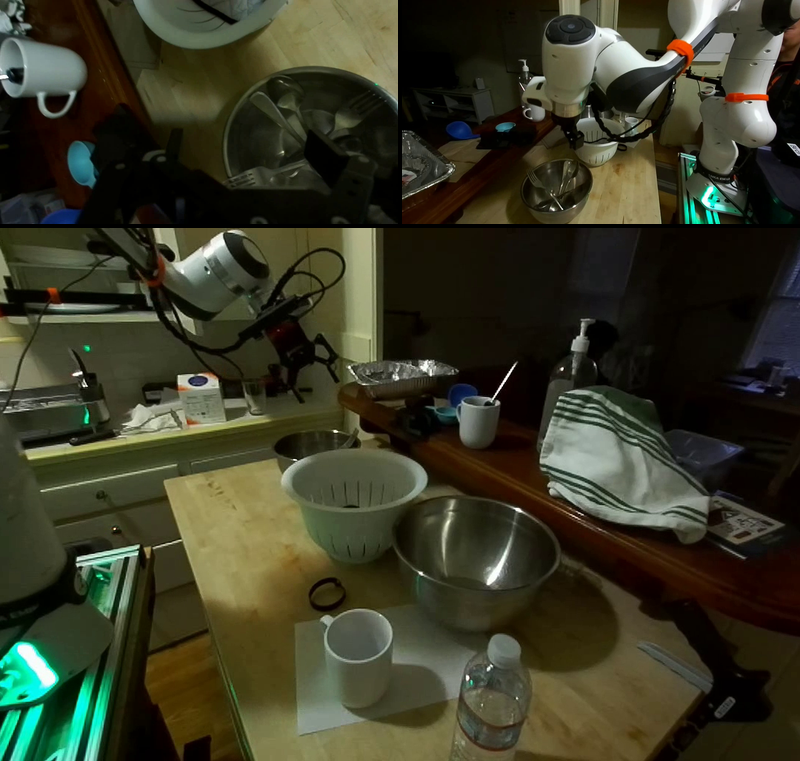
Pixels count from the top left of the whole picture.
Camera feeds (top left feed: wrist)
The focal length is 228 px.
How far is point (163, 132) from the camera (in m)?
0.529
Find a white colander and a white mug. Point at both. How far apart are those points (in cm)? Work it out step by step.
White colander: pixel (192, 39), depth: about 28.8 cm
White mug: pixel (52, 67), depth: about 33.9 cm
Offset across the image: about 21.1 cm
Depth offset = 33.9 - 28.8 = 5.1 cm
Total distance = sqrt(offset across the image^2 + depth offset^2) = sqrt(21.1^2 + 5.1^2) = 21.7 cm
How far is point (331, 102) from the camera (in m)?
0.315
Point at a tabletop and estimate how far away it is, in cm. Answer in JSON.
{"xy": [348, 40], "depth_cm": 33.2}
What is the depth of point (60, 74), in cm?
34.9
